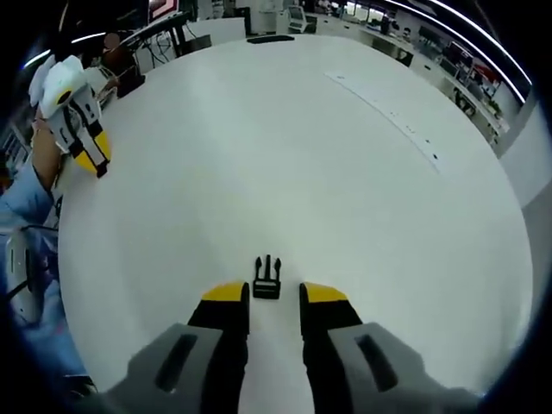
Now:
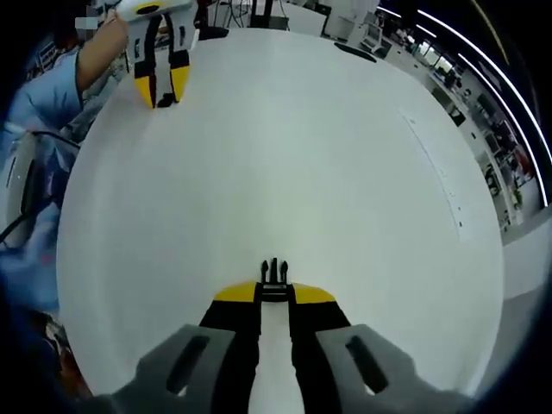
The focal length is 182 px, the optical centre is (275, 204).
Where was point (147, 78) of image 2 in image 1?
[83, 152]
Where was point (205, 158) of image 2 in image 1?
[139, 202]
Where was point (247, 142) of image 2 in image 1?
[167, 174]
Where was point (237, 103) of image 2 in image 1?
[157, 142]
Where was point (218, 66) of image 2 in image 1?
[141, 114]
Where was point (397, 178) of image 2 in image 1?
[332, 140]
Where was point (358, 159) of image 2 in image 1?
[278, 140]
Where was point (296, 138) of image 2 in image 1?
[209, 150]
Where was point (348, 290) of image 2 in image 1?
[298, 280]
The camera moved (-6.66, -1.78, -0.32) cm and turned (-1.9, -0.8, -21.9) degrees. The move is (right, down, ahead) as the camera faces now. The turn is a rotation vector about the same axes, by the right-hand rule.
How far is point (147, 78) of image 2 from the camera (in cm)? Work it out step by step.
In image 1: (83, 152)
Lens distortion: too large to triangulate
Depth by eye ≈ 14.0 cm
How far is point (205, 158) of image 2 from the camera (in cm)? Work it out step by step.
In image 1: (139, 202)
Lens distortion: too large to triangulate
Depth by eye ≈ 16.3 cm
